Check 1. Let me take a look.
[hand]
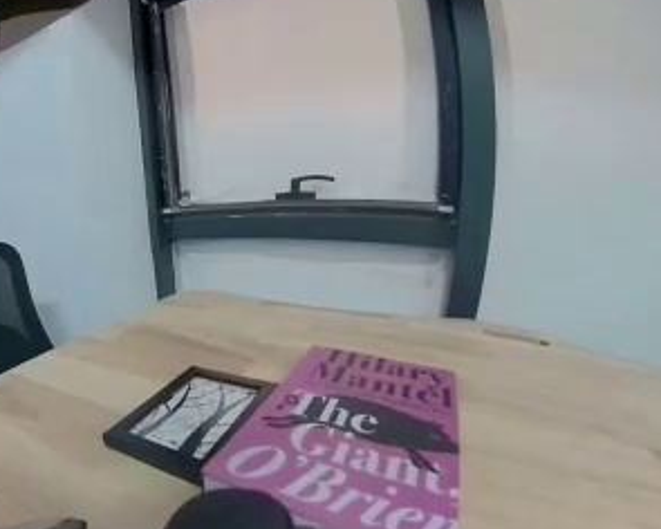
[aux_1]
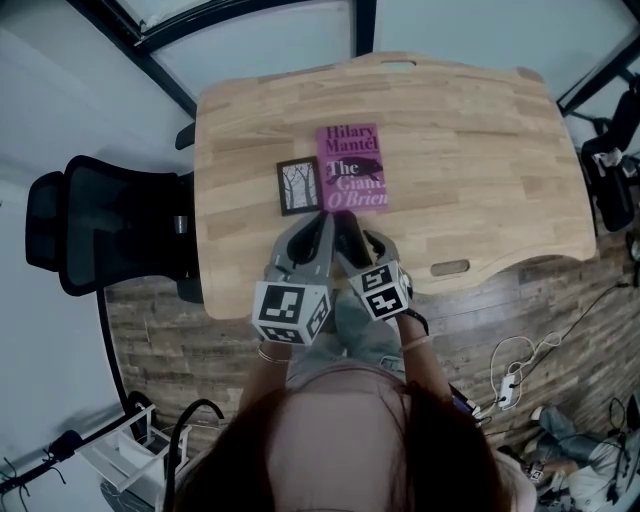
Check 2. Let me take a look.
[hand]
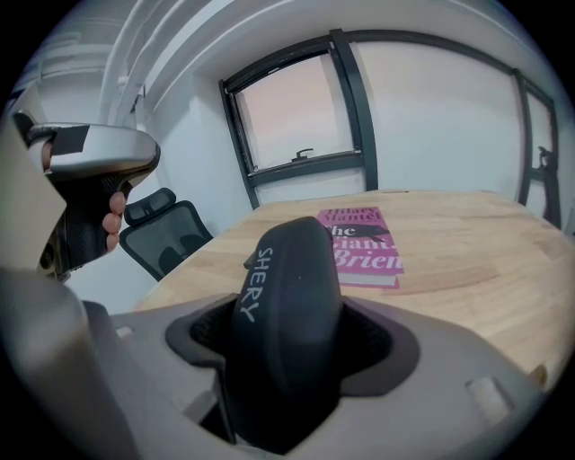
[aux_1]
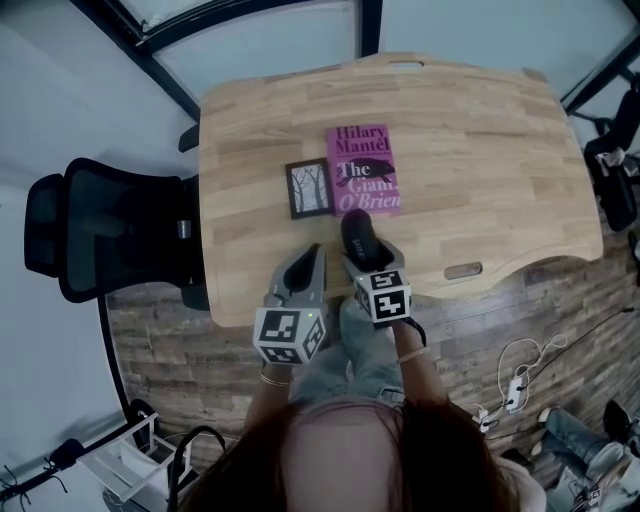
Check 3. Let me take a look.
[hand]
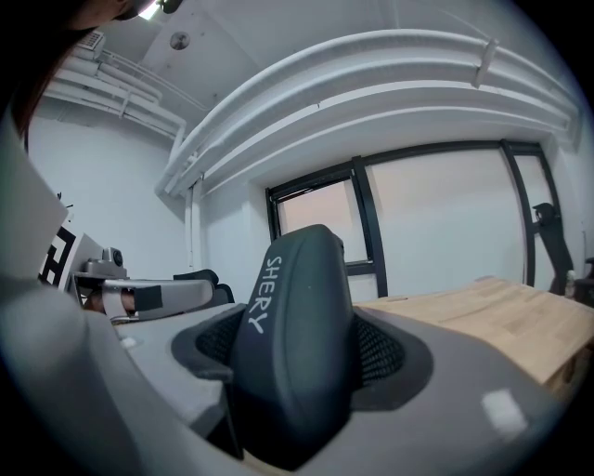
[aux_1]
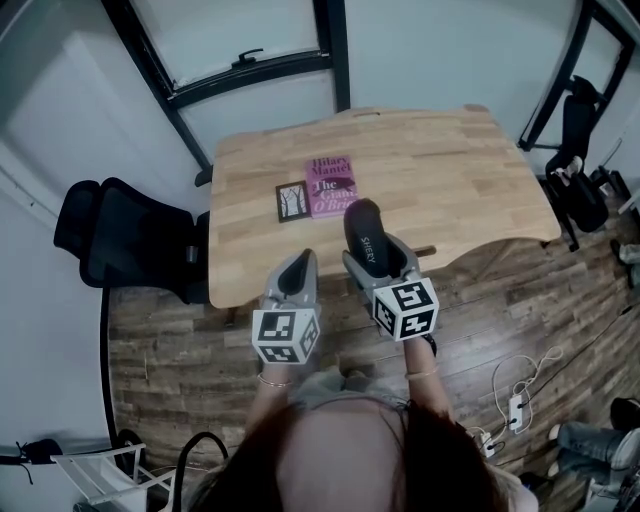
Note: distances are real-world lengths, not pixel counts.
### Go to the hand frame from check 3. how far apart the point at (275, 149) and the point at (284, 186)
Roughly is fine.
~37 cm

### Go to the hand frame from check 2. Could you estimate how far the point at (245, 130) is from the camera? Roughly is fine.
Approximately 93 cm.

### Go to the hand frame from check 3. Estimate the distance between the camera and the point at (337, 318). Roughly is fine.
Around 8 cm.

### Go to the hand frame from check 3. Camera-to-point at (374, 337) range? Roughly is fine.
It's 7 cm away.

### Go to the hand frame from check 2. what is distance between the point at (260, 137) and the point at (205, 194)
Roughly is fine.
Approximately 62 cm.

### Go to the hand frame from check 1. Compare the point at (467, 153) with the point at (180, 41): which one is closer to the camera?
It's the point at (467, 153).

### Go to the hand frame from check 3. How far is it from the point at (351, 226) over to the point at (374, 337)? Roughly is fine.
116 cm or so.

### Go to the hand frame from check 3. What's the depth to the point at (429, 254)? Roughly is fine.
Looks like 85 cm.

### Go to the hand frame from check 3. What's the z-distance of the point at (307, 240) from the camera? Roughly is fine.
That's 11 cm.

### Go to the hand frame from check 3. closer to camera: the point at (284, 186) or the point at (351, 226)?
I'd say the point at (351, 226).

